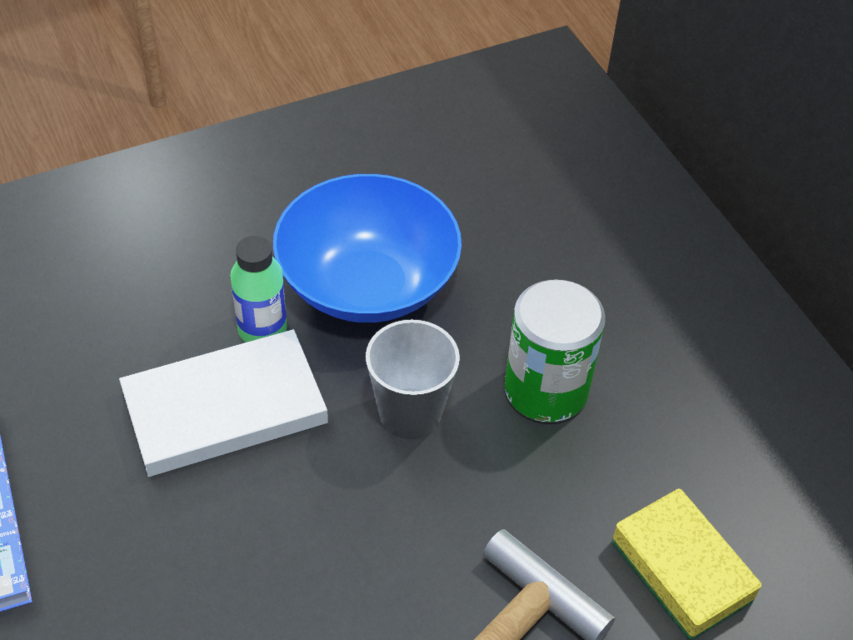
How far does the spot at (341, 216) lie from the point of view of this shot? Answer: 1.21 m
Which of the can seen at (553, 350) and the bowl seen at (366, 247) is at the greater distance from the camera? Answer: the bowl
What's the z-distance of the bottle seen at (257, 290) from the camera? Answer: 1.08 m
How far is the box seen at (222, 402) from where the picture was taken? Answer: 1.08 m
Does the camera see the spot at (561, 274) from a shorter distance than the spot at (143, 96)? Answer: yes
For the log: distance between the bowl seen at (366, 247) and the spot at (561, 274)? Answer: 0.19 m
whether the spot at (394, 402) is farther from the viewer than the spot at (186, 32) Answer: no
